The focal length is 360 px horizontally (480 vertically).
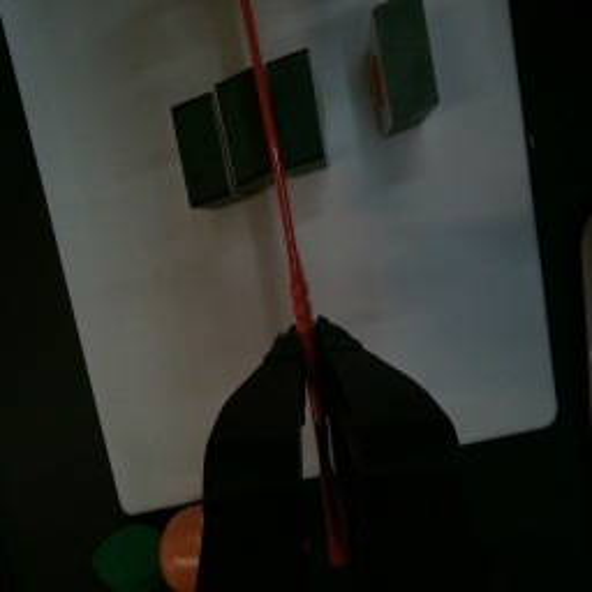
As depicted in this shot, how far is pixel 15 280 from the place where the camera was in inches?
9.20

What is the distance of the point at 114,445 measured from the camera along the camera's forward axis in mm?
233

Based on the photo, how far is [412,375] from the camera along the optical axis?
0.20 meters

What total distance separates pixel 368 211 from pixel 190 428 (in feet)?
0.48

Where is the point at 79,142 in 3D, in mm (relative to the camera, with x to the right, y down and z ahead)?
(-131, -69, 215)

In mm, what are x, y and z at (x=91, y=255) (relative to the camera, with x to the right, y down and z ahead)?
(-128, -19, 222)

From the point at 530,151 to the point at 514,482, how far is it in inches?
5.33

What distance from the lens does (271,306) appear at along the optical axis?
209 mm

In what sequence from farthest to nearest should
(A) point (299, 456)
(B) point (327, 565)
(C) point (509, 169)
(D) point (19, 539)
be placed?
(D) point (19, 539) > (B) point (327, 565) > (C) point (509, 169) > (A) point (299, 456)

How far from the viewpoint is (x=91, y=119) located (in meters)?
0.21

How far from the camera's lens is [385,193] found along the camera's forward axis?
19.4 centimetres

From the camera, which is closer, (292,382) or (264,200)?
(292,382)

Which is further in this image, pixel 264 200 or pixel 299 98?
pixel 264 200

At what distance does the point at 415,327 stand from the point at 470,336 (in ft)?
0.10

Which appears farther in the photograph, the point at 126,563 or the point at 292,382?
the point at 126,563

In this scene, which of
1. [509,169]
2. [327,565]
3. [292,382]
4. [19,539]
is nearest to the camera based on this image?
[292,382]

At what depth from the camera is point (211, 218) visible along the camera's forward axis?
8.21 inches

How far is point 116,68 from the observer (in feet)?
0.68

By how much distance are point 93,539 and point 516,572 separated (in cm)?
26.9

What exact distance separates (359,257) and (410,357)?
0.05m

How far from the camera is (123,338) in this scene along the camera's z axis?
224 millimetres

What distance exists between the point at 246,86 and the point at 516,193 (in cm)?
14.2

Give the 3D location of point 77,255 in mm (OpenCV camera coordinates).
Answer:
(-137, -19, 223)
